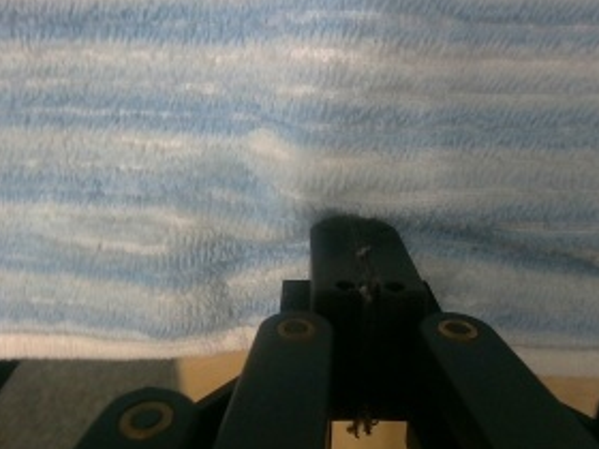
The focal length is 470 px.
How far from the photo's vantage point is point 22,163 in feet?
0.350

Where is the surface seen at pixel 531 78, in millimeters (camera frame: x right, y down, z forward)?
(56, -35, 112)

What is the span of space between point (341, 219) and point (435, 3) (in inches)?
2.11

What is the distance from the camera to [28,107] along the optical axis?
100 millimetres

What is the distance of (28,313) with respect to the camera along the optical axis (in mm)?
119

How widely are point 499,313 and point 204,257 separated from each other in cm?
7.1

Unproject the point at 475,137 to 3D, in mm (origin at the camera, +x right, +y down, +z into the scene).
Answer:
(36, -18, 96)

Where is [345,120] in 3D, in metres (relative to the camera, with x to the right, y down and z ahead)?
(0.009, -0.021, 0.096)

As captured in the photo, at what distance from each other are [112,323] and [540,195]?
0.106 meters

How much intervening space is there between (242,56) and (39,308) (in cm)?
8.2

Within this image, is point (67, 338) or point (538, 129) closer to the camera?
point (538, 129)

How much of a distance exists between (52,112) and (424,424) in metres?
0.096

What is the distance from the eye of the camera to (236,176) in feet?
0.345

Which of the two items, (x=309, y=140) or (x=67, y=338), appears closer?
(x=309, y=140)

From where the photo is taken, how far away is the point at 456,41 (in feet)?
0.361

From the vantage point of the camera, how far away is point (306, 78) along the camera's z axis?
0.310 feet

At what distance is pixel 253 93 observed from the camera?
0.098 meters

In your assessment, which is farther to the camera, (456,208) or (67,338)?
(67,338)

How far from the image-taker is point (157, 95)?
9.9 cm

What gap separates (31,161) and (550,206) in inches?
4.52

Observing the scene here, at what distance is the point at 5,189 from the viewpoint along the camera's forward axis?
4.30 inches
